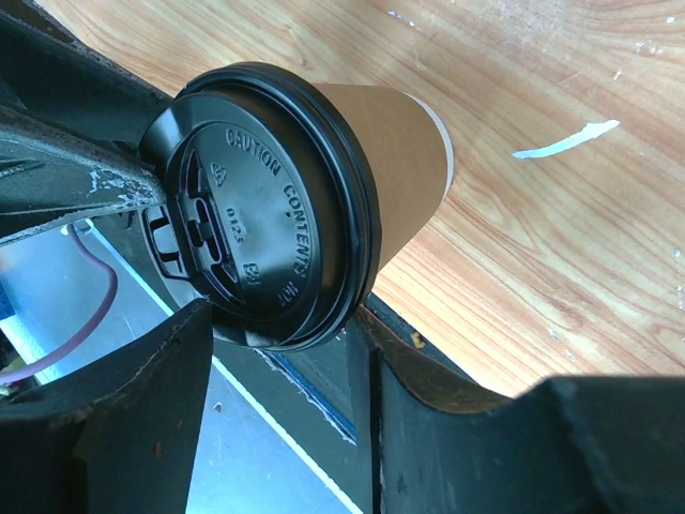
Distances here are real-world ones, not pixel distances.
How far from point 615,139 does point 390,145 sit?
0.258ft

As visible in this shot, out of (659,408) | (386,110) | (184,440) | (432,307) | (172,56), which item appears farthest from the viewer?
(172,56)

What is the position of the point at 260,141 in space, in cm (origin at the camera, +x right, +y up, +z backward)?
(-2.1, 2.9, -11.6)

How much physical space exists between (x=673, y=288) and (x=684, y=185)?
0.118 feet

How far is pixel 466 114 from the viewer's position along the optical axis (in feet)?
0.606

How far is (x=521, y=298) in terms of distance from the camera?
0.656ft

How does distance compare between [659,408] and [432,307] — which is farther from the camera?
[432,307]

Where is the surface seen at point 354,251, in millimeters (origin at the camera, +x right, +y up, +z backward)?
(3, 2, -119)

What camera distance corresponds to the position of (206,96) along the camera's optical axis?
0.392ft

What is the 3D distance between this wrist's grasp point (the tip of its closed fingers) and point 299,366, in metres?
0.163

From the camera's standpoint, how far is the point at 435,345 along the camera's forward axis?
23.9 centimetres

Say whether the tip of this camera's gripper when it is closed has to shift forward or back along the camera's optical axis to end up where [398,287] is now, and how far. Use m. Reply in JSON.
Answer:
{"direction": "forward", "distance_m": 0.086}

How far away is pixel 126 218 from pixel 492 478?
357 mm

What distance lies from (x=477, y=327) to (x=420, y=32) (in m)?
0.129

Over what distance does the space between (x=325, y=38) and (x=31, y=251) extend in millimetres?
485

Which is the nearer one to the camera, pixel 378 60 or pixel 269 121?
pixel 269 121

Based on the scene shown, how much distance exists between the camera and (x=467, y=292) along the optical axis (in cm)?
21.3

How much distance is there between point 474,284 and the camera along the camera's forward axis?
0.210 metres

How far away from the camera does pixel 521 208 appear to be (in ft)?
0.611

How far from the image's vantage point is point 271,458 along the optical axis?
361 millimetres

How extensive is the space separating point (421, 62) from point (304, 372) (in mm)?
199

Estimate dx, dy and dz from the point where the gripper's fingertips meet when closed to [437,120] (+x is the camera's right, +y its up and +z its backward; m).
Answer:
(0.058, 0.072, -0.041)

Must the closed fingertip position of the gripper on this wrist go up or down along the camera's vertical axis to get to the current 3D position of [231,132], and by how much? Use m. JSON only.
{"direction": "up", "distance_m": 0.051}

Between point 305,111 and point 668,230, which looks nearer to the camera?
point 305,111

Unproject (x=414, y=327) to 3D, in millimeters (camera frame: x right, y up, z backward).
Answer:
(36, -35, -237)

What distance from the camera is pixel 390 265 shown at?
232 millimetres

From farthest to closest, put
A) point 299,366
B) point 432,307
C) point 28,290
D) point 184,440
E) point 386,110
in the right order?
point 28,290, point 299,366, point 432,307, point 386,110, point 184,440
